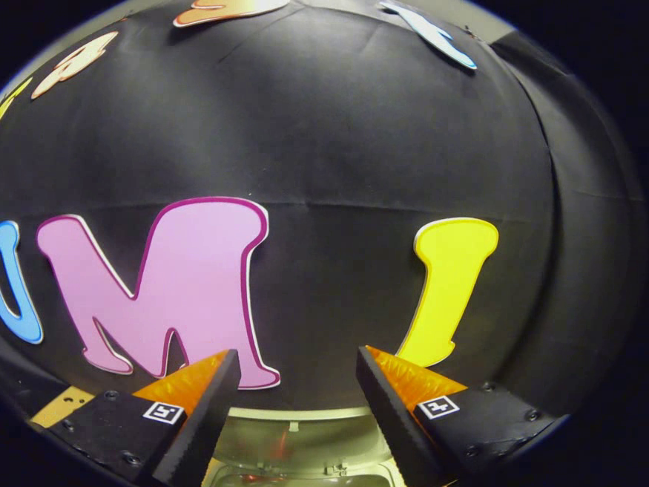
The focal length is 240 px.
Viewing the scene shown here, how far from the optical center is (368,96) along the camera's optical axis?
0.747ft

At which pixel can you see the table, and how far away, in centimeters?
(338, 282), 25.7 centimeters

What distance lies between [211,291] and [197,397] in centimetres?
17.0

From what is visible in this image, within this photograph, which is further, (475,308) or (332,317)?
(475,308)

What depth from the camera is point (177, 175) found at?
19.7cm

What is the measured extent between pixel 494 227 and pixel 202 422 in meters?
0.396

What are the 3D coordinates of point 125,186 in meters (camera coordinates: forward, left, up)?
(0.182, 0.209, 0.072)

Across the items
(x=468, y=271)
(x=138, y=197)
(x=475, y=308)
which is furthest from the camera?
(x=475, y=308)

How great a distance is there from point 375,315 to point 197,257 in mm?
220

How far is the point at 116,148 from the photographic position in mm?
168

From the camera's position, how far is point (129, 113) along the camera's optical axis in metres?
0.163

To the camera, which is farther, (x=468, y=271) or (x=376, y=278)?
(x=468, y=271)

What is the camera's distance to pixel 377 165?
0.241m

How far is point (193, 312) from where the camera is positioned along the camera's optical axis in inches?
8.89

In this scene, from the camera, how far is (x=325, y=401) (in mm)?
312

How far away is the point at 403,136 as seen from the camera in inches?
9.56

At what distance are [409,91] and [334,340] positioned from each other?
1.243ft

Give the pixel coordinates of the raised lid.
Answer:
(301, 438)

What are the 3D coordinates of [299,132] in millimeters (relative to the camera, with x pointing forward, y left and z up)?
(219, 22, 129)
